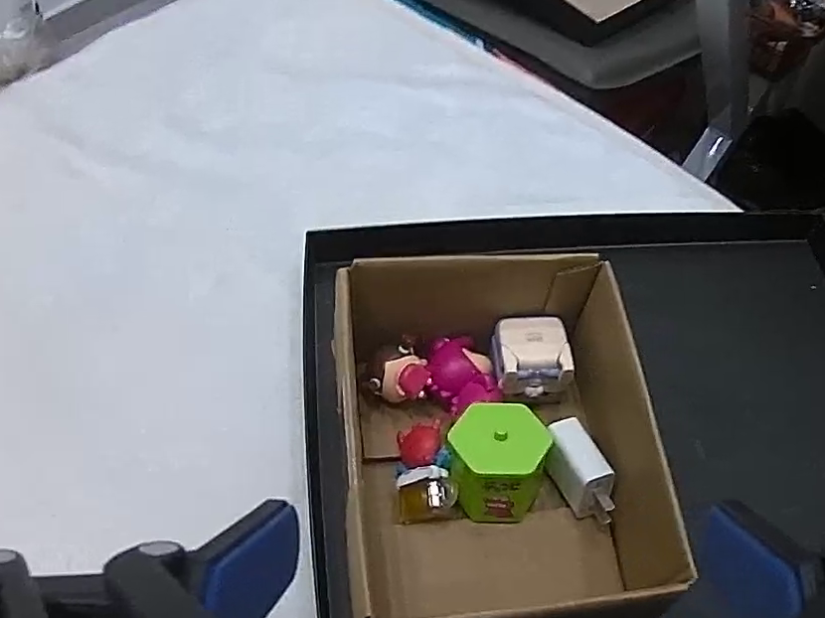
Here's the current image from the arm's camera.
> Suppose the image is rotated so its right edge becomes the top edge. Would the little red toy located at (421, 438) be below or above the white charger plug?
Below
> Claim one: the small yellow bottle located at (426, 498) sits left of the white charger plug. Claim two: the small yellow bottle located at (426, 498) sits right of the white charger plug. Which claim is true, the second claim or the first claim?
The first claim
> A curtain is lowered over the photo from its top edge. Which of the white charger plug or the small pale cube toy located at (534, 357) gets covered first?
The small pale cube toy
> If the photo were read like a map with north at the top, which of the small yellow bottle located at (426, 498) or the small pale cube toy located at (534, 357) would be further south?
The small yellow bottle
